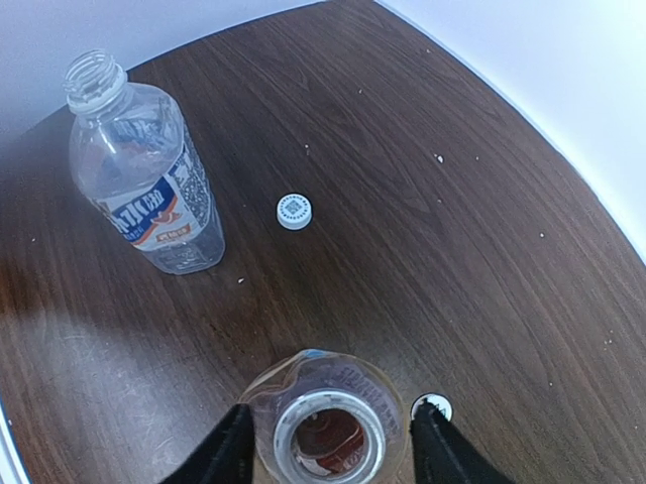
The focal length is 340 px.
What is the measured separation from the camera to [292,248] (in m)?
0.29

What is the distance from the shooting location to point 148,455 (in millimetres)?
207

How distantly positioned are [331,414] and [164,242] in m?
0.17

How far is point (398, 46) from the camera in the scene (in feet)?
1.43

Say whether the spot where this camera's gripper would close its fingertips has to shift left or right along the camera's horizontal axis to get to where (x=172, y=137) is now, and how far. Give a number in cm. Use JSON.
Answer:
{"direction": "left", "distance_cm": 8.2}

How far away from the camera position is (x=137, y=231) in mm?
190

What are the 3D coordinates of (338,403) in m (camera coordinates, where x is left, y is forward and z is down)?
(-0.003, 0.090, 0.047)

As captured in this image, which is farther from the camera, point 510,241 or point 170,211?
point 510,241

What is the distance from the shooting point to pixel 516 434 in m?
0.23

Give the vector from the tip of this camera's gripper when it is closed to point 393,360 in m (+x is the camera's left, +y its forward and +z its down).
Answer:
(-0.050, 0.164, 0.040)

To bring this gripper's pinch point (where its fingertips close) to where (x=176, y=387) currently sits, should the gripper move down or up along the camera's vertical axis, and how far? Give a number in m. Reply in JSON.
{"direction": "down", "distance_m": 0.061}

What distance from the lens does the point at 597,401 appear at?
0.24 metres

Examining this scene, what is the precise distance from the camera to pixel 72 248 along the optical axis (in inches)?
10.78

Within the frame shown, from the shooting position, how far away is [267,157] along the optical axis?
1.085 ft

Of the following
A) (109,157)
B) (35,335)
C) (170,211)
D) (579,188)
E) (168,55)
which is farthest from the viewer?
(168,55)

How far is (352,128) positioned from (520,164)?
0.20 metres

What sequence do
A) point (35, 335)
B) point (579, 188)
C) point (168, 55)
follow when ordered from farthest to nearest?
point (168, 55) > point (579, 188) > point (35, 335)

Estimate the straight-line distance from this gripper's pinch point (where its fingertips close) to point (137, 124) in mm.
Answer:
152

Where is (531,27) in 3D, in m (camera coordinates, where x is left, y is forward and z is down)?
(-0.264, 0.331, -0.276)

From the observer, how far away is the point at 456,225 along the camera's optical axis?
0.31m

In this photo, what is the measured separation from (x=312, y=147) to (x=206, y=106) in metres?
0.14

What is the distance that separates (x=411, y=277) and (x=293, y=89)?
25.4cm

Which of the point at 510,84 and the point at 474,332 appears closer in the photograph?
the point at 474,332

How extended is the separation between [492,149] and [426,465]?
0.37 metres

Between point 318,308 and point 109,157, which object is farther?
point 318,308

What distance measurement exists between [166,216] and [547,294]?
0.33 meters

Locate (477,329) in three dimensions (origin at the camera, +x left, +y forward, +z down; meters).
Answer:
(-0.130, 0.271, 0.077)
